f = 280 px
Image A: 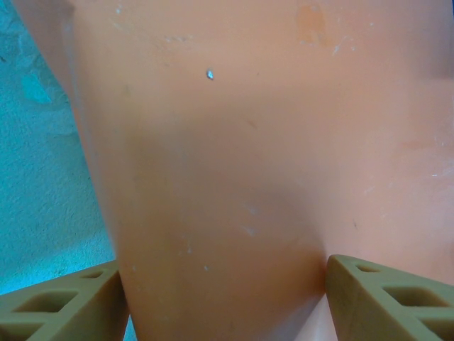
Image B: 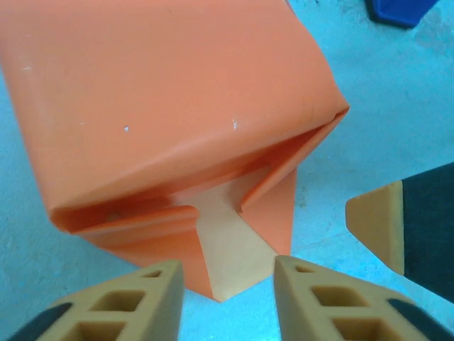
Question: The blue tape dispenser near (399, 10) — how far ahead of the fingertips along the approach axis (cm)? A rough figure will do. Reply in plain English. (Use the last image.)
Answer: Looks like 27 centimeters.

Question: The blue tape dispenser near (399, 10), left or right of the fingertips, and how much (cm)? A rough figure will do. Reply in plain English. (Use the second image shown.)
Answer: Looks like 18 centimeters to the right.

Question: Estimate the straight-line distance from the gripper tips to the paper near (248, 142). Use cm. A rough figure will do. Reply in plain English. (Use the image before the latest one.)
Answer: Around 4 centimeters, I'd say.

